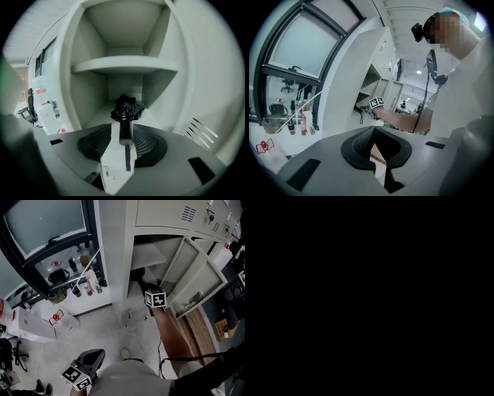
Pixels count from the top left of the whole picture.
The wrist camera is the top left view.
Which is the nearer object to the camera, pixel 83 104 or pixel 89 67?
pixel 89 67

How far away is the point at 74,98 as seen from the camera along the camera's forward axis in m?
0.143

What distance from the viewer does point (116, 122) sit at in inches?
8.65

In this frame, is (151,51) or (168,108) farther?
(151,51)

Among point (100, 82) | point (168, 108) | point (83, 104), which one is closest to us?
point (168, 108)

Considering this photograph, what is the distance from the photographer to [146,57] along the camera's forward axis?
111 mm

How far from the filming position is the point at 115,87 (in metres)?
0.487

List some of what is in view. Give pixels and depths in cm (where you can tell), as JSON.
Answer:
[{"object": "shelf", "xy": [126, 64], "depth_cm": 12.0}, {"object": "black folded umbrella", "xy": [126, 107]}]

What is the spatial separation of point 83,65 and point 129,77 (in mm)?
381

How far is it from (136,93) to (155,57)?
312mm

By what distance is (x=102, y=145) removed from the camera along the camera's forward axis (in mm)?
67

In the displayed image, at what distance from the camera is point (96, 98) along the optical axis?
0.284 m

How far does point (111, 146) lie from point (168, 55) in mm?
318

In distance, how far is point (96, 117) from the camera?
25.1cm

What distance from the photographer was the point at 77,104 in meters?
0.158

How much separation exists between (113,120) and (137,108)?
0.114 m

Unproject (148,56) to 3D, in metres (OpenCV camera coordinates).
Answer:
(0.160, -0.254, 0.294)

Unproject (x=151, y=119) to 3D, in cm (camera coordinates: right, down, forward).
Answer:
(13.1, 10.2, 23.5)
